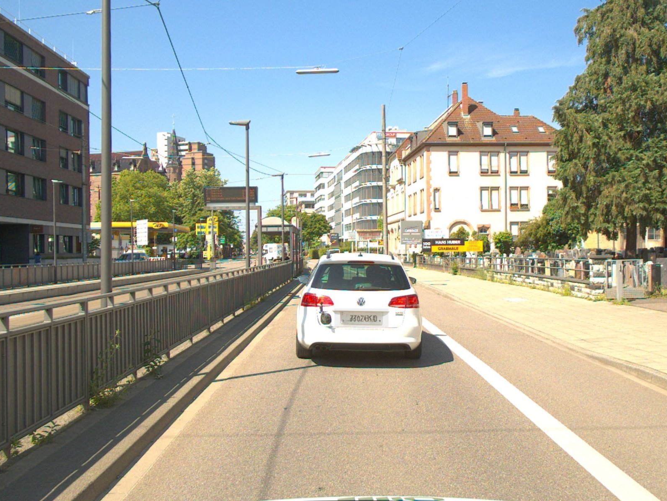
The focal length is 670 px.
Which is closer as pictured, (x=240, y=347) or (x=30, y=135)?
(x=240, y=347)

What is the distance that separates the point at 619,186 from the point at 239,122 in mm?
14900

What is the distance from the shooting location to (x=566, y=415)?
6.25 m

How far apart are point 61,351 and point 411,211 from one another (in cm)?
6920

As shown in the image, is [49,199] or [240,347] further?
[49,199]

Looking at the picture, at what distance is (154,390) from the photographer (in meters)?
6.88

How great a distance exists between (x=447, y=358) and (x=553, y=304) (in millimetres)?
9003

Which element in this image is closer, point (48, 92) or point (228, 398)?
point (228, 398)

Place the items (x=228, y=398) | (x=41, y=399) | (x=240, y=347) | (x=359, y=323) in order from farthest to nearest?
(x=240, y=347) → (x=359, y=323) → (x=228, y=398) → (x=41, y=399)

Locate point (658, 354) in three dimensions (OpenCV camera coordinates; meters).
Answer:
(4.40, 1.34, 9.01)

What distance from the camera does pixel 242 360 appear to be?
363 inches

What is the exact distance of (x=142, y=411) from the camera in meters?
6.03

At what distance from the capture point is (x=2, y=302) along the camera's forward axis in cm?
2284

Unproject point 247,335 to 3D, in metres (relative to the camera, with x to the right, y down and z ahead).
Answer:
(-1.43, 1.34, 11.29)

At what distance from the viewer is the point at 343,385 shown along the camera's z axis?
773cm

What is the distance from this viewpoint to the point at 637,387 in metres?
7.47

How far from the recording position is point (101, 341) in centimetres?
638

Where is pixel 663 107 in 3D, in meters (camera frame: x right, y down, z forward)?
(12.81, -5.31, 25.72)

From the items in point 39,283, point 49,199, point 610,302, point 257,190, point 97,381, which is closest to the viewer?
point 97,381

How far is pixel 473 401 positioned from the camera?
22.0 feet

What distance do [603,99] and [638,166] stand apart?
343 cm

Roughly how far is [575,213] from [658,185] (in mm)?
3311

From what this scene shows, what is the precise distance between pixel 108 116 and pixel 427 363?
16.1 feet
